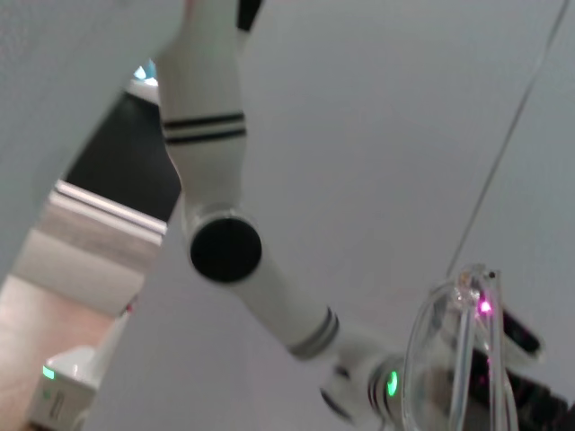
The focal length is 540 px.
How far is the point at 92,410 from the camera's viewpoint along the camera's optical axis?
78.9 cm

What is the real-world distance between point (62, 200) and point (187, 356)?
4588 millimetres

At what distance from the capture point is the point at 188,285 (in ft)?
2.552

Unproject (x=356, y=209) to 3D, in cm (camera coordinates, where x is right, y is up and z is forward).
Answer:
(8.7, 1.0, 75.0)

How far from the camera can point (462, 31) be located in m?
0.750

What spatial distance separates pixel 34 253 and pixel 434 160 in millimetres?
4306

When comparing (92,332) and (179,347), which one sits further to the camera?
(92,332)

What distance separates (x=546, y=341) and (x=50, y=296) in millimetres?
3685

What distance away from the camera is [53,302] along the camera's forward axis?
12.131 feet

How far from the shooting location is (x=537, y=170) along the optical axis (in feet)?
2.386

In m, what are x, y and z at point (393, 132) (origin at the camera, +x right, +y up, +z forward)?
(0.138, 0.116, 0.751)

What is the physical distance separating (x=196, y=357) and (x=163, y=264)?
0.460 ft

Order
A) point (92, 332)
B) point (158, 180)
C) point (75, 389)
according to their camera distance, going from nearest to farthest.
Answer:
point (75, 389)
point (92, 332)
point (158, 180)

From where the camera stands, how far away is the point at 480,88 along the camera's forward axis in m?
0.741

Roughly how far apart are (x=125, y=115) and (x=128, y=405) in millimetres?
4504

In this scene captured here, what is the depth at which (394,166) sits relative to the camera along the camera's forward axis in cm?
74.8

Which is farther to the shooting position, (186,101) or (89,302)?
(89,302)

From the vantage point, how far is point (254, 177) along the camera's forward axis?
0.771 m

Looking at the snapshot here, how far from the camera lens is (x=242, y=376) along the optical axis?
0.760 meters

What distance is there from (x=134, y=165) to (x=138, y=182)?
0.165m

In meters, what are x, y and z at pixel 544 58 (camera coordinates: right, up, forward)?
(0.337, 0.212, 0.737)

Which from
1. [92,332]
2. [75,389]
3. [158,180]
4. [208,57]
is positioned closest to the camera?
[208,57]

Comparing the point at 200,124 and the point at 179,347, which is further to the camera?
the point at 179,347
